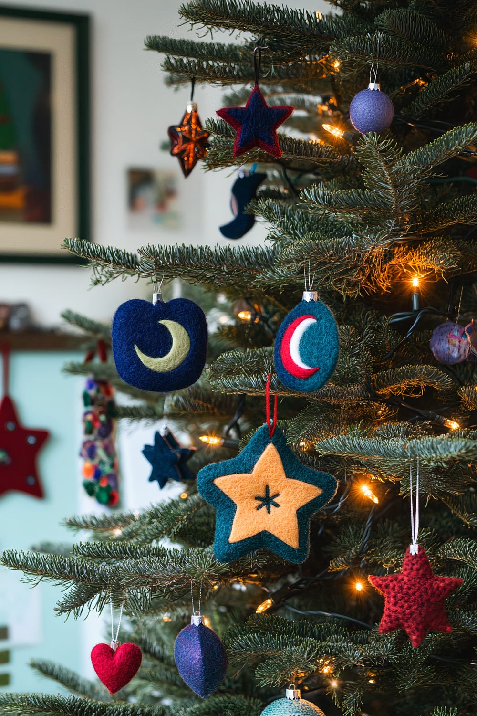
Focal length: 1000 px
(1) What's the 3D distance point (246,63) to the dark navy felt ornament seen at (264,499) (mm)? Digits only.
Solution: 357
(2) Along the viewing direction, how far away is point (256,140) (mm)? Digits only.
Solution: 707
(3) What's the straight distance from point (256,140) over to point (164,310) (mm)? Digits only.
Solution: 137
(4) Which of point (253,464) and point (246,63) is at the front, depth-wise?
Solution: point (253,464)
